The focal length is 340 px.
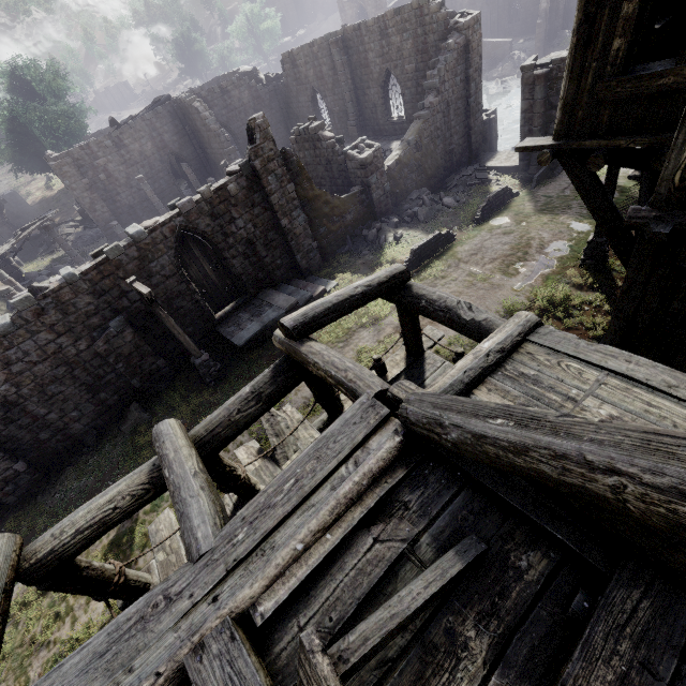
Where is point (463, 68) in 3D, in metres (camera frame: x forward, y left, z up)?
(19.89, -6.99, 15.94)

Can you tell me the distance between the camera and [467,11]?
19.1 metres

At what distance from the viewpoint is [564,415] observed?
2025mm

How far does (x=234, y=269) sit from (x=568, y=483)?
1485 cm

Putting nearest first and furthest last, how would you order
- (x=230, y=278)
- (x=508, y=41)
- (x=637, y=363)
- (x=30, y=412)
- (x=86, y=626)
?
(x=637, y=363) → (x=86, y=626) → (x=30, y=412) → (x=230, y=278) → (x=508, y=41)

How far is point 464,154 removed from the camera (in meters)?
22.9

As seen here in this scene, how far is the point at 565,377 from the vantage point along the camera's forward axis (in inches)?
148

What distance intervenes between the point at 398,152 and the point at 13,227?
3198 cm

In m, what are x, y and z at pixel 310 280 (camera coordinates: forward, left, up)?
(16.89, 1.61, 3.09)

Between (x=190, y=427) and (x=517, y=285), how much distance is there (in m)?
12.8

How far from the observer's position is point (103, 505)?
4.54m

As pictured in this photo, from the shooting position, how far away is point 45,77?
1538 inches

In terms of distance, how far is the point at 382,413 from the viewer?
11.7 ft

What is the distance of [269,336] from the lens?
14.5 metres

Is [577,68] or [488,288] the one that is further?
[488,288]

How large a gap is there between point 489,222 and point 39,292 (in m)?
18.2

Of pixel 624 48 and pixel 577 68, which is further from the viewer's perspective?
pixel 577 68

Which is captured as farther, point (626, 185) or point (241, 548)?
point (626, 185)

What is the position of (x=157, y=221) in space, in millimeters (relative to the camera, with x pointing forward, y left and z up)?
(12336, 6688, 4375)

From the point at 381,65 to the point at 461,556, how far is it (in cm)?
2967

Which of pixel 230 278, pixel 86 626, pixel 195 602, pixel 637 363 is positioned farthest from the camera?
pixel 230 278

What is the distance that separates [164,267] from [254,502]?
1215cm

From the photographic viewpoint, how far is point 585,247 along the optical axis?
12.3 meters
